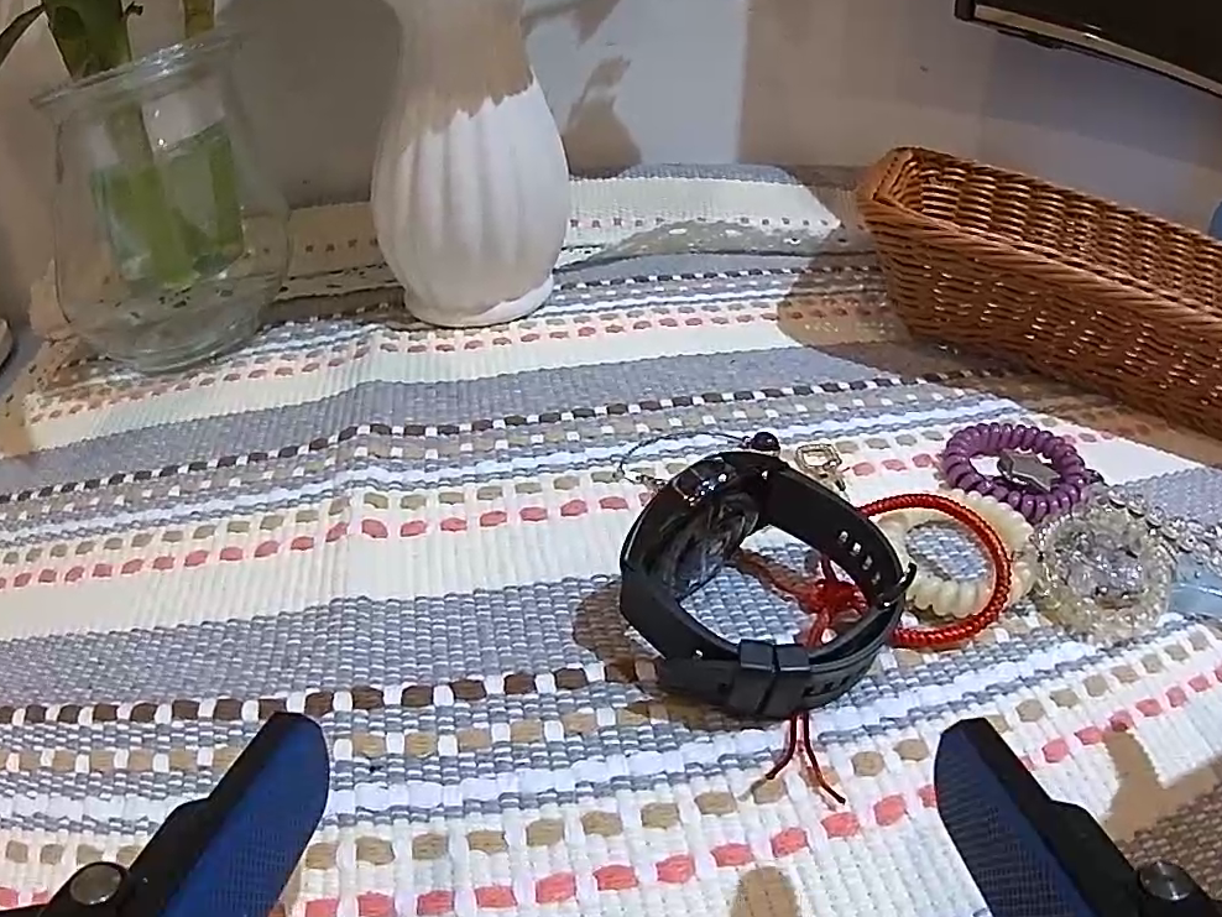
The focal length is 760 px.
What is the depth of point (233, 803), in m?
0.080
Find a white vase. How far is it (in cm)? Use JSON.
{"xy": [473, 204], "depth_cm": 29.6}
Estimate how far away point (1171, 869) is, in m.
0.064
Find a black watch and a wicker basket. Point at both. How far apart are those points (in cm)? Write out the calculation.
Black watch: at (720, 500), depth ≈ 18.8 cm
Wicker basket: at (1147, 309), depth ≈ 24.8 cm
Gap across the image ≈ 20.0 cm
Depth gap = 24.8 − 18.8 = 6.0 cm
Total distance = √(gap across the image² + depth gap²) = √(20.0² + 6.0²) = 20.9 cm
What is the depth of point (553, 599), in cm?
20.9
